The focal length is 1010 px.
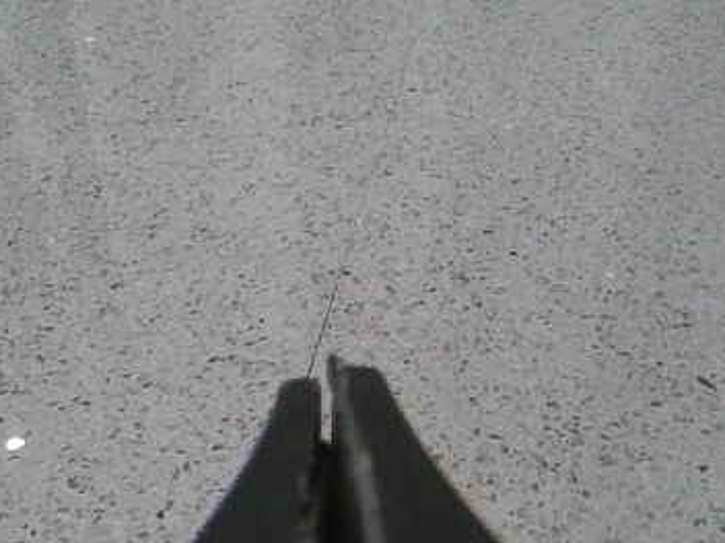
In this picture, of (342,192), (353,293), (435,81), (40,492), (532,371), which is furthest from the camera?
(435,81)

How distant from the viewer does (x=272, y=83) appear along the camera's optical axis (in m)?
0.454

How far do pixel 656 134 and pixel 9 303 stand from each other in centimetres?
26.8

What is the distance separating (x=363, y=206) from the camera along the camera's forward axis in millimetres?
391

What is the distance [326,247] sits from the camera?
37.3 cm

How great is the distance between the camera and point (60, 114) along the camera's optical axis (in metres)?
0.433

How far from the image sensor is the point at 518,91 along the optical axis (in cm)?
45.3

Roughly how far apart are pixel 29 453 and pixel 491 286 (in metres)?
0.162

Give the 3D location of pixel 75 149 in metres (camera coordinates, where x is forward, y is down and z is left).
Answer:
(0.414, -0.051, 0.119)

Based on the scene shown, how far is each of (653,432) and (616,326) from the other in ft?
0.144

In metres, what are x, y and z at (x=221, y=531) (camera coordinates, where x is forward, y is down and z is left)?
(0.083, 0.021, 0.011)

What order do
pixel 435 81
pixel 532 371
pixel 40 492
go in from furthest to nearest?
1. pixel 435 81
2. pixel 532 371
3. pixel 40 492

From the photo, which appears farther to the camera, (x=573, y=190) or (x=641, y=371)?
(x=573, y=190)

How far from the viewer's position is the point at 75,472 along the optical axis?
11.80 inches

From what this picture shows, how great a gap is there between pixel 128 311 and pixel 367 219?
9.7cm

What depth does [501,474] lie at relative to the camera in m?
0.304

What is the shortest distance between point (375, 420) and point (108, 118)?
0.357 m

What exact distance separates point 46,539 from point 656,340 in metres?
0.200

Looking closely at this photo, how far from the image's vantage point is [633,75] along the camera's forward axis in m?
0.466

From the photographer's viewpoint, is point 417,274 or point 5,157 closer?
point 417,274

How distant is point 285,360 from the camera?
0.333 metres

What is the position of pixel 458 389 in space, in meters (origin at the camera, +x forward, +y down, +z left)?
(0.327, 0.037, -0.030)

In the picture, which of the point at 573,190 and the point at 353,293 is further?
the point at 573,190
